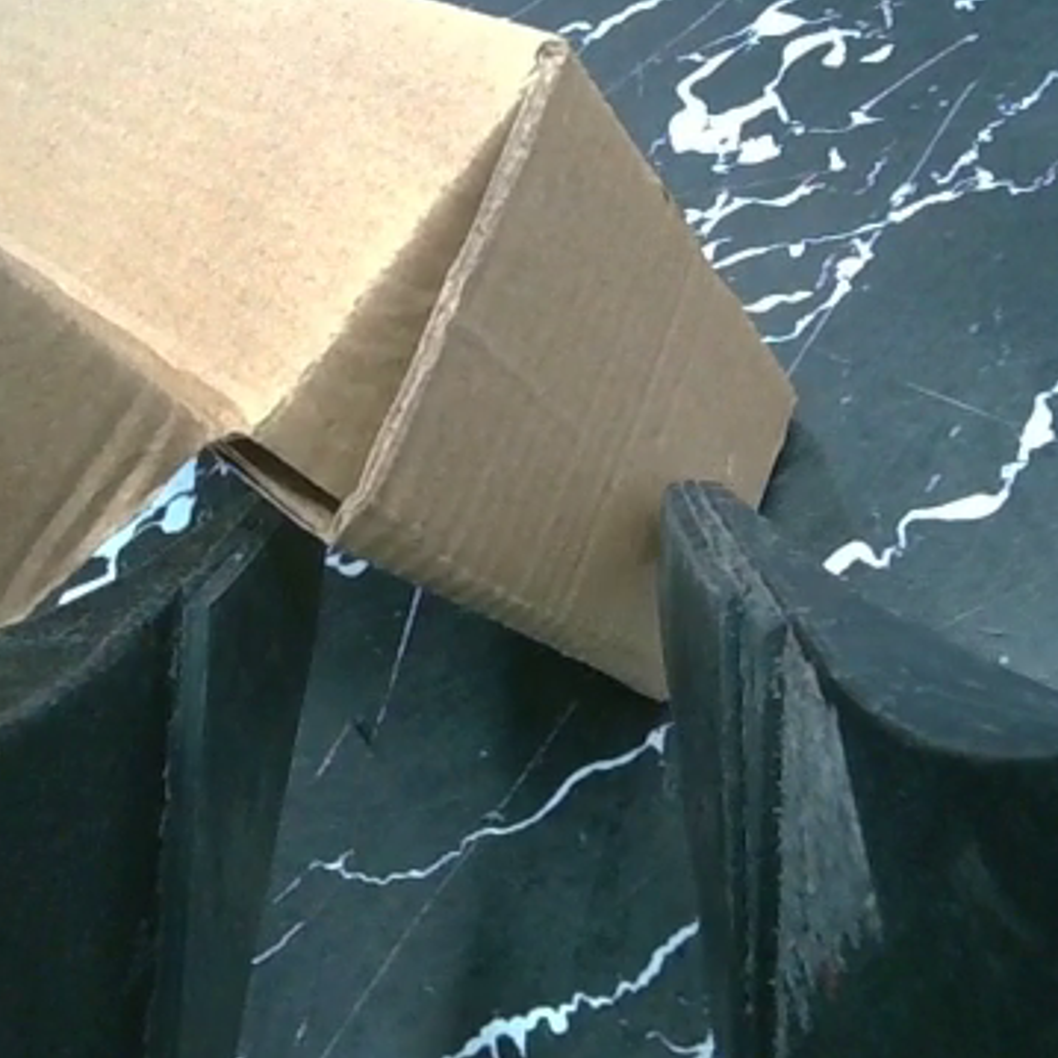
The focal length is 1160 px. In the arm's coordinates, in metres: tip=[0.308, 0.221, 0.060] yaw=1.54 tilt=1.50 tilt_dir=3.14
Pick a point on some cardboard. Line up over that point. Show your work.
Cardboard: at (355, 213)
Where the gripper would land: (481, 509)
Error right in the picture ≈ 0.005 m (as if seen from straight overhead; perspective puts the point's pixel left of the landing spot)
Error up in the picture ≈ 0.006 m
Picture right, in the arm's axes = (cos(yaw), sin(yaw)) = (cos(1.54), sin(1.54)) = (0.031, 1.000)
Picture up, in the arm's axes = (-sin(yaw), cos(yaw)) = (-1.000, 0.031)
Move = error right * picture right + error up * picture up = 0.005 * (0.031, 1.000) + 0.006 * (-1.000, 0.031) = (-0.006, 0.005) m
Goal = tip + move = (0.308, 0.221) + (-0.006, 0.005) = (0.302, 0.226) m
Length of the move = sqrt((-0.006)^2 + 0.005^2) = 0.008 m
Lined up already (within 0.02 m)? 0.008 < 0.02, so yes
